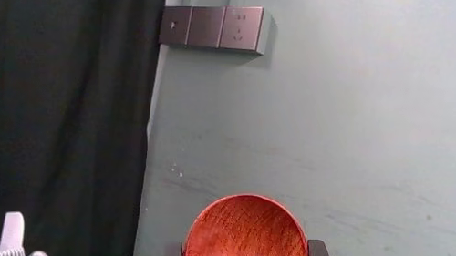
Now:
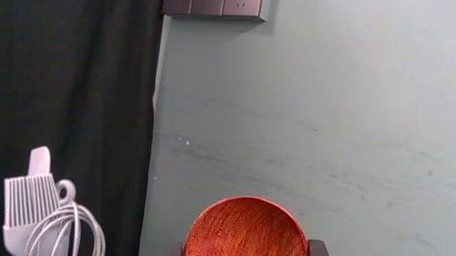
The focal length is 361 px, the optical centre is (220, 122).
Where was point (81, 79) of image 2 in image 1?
[74, 108]
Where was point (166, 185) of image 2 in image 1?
[158, 217]
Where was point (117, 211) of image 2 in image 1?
[106, 243]
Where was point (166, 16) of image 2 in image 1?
[163, 45]
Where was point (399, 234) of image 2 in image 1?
out of view
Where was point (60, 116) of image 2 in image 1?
[51, 145]
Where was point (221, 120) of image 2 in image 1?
[215, 153]
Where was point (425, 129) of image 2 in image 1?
[424, 173]
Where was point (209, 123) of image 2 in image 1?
[203, 155]
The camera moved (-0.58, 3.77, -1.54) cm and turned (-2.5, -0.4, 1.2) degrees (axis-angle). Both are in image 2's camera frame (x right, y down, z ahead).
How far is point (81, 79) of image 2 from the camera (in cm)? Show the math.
Match in image 1: (74, 108)
Lens distortion: small
With the camera's turn undone = (74, 108) rotated by (2.5, 0.4, -1.2) degrees = (76, 95)
Parallax in y = 95 − 79 = 16 px
Pixels from centre = 95 − 122 = -27 px
Depth = (focal length × move down − pixels from centre × move ahead) / parallax = (361 × 3.77 − (-27) × (-1.54)) / 16 = (1360.97 − 41.58) / 16 = 1319.39 / 16 = 82.5 cm
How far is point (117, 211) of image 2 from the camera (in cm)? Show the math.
Match in image 1: (106, 243)
Lens distortion: small
With the camera's turn undone = (106, 243) rotated by (2.5, 0.4, -1.2) degrees = (113, 228)
Parallax in y = 228 − 211 = 17 px
Pixels from centre = 228 − 122 = 106 px
Depth = (focal length × move down − pixels from centre × move ahead) / parallax = (361 × 3.77 − 106 × (-1.54)) / 17 = (1360.97 − (-163.24)) / 17 = 1524.21 / 17 = 89.7 cm
